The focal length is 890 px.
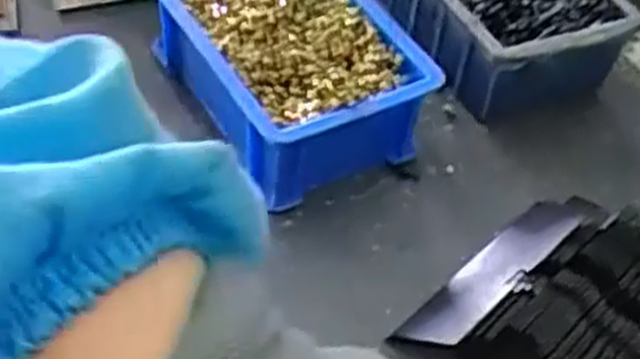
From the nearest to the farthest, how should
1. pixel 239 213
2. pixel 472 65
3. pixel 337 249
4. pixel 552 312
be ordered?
pixel 239 213
pixel 552 312
pixel 337 249
pixel 472 65

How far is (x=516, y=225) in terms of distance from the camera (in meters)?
0.442

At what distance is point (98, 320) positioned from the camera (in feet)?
0.572

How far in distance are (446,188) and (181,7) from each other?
0.539 feet

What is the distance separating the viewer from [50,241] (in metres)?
0.166

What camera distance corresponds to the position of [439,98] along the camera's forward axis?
501 millimetres

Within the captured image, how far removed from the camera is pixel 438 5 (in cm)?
49.5

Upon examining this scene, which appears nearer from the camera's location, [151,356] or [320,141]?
[151,356]

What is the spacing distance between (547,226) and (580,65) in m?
0.104

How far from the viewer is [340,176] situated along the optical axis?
1.485 ft

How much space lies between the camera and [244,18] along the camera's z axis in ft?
1.485

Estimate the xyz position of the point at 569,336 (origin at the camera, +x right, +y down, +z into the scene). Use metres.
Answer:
(0.103, 0.065, 0.372)

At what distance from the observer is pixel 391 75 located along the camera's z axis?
0.443 metres

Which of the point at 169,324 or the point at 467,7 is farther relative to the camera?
the point at 467,7

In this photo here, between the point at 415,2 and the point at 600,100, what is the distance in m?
0.120

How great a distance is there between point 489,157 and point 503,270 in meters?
0.094

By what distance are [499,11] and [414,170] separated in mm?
109

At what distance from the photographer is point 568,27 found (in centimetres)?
49.1

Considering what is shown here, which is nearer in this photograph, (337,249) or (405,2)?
(337,249)

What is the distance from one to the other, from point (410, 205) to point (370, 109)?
0.063 m

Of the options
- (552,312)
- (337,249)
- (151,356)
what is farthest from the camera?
(337,249)

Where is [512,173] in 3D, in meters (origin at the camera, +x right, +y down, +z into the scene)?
(0.102, -0.003, 0.479)

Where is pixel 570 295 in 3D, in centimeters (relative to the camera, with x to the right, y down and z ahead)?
(10.7, 5.0, 38.7)
